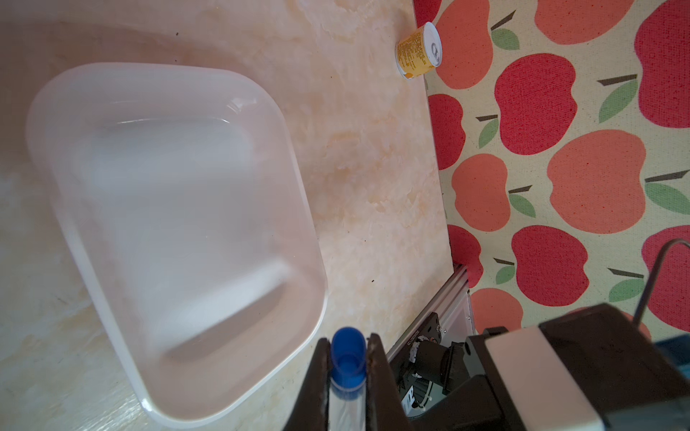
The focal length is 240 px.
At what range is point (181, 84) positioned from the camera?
0.19 metres

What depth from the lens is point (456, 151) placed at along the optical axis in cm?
63.6

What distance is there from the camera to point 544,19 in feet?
1.53

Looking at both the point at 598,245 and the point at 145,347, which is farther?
the point at 598,245

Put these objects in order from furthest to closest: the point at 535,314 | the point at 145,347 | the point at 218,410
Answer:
the point at 535,314 > the point at 145,347 > the point at 218,410

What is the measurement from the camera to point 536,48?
48.3 cm

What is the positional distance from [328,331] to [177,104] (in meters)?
0.31

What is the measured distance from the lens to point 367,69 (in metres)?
0.43

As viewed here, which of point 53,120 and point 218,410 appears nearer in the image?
point 53,120

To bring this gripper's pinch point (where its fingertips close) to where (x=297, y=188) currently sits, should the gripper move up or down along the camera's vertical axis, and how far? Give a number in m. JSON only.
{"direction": "up", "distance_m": 0.072}

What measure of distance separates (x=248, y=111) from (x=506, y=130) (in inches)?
22.43

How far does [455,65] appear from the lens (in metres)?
0.59

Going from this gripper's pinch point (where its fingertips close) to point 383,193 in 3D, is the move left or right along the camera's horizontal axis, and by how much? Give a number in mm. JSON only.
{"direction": "right", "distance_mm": 80}

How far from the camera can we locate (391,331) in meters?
0.44

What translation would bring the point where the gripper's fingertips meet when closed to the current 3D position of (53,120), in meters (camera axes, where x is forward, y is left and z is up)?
(0.043, 0.164, 0.099)

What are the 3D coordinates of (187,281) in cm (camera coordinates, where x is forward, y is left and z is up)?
(22.7, 14.4, -6.2)

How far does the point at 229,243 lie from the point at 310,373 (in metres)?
0.21

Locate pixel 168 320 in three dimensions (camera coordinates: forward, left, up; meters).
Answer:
(0.216, 0.153, -0.092)

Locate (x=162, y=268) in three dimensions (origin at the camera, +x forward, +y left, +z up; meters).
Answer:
(0.214, 0.158, -0.047)

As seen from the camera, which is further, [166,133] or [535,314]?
[535,314]

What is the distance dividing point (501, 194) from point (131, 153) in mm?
686

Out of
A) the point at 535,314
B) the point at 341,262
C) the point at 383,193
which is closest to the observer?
the point at 341,262

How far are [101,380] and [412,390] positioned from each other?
0.44 metres

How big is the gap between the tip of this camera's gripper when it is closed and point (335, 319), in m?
0.28

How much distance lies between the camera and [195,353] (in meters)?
0.23

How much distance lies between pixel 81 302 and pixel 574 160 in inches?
29.41

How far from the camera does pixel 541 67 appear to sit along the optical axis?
484mm
